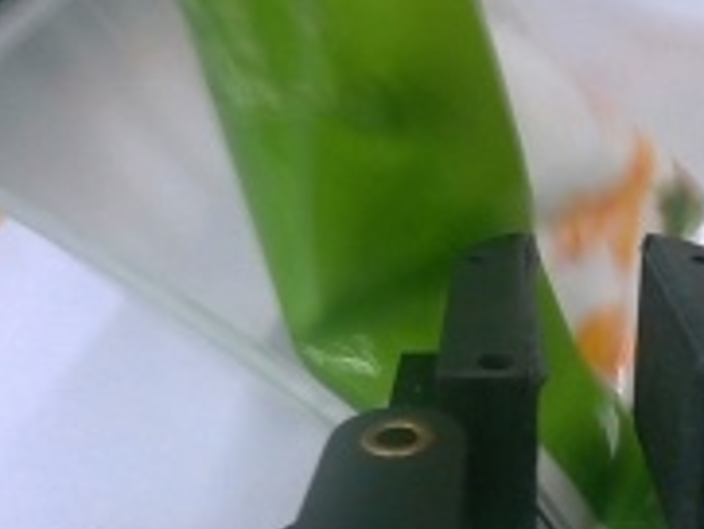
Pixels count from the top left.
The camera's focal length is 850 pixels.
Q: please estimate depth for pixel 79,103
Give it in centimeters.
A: 18.8
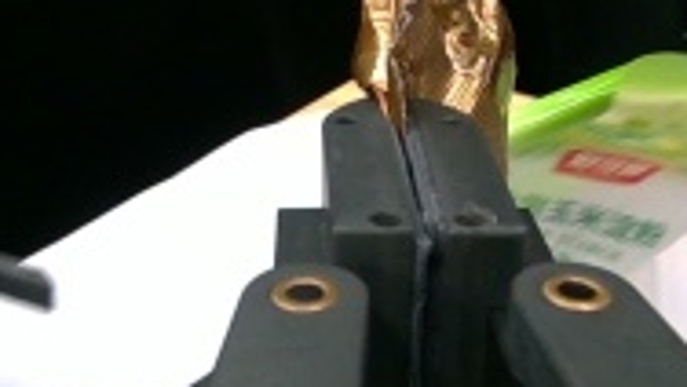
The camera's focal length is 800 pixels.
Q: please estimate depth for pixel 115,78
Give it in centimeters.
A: 131.5
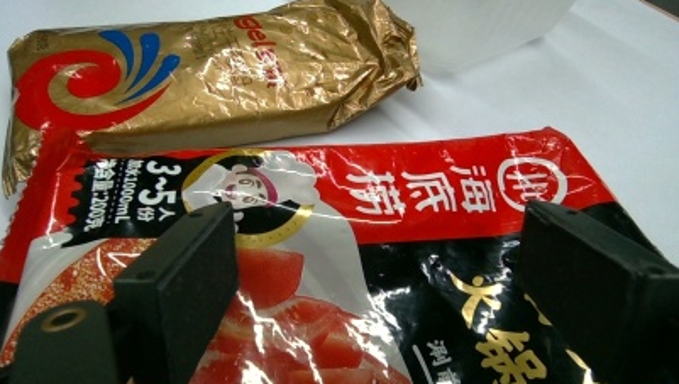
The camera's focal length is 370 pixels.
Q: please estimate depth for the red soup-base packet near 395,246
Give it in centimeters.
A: 11.7
